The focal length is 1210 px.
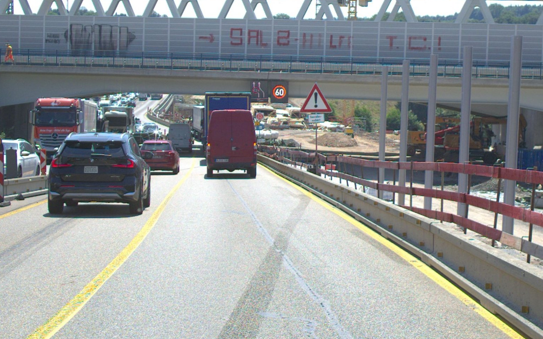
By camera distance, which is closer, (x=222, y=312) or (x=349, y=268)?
(x=222, y=312)

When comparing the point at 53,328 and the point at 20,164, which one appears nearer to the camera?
the point at 53,328

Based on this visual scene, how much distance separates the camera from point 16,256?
601 inches

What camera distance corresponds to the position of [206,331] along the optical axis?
9605mm

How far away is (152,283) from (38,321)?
2.73 meters

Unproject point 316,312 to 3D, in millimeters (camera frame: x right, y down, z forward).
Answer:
(402, 1251, 10662)

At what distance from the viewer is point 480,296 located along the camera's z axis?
38.3ft

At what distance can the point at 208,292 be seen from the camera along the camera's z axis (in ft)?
39.2

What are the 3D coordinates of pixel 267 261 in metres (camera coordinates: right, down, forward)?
(-0.05, 1.14, 15.03)

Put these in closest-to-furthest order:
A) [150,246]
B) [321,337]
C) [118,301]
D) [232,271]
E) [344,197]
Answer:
[321,337], [118,301], [232,271], [150,246], [344,197]

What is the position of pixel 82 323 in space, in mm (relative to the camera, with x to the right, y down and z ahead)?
(-1555, 1258, 9975)

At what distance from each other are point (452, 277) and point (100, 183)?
10637 mm

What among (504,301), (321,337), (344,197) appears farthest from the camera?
(344,197)

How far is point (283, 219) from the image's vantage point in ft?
74.3

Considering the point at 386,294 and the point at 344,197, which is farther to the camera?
the point at 344,197

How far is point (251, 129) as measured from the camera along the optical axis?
46.1 meters

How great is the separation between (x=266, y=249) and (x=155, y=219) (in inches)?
246

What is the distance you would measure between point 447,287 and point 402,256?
10.5ft

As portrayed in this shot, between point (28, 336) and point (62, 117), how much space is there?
6214cm

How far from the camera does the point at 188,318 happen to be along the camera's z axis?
10248 millimetres

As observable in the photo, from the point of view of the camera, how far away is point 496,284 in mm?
11125

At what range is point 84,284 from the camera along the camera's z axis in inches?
492

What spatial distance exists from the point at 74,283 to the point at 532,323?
205 inches
